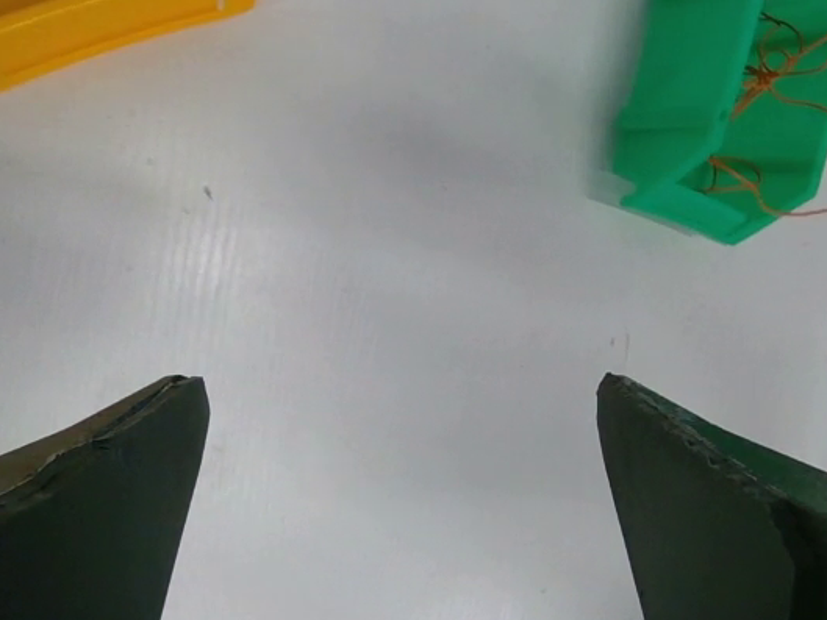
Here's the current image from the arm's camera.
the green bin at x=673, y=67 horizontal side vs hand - Right.
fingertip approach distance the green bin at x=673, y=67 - 11.7 in.
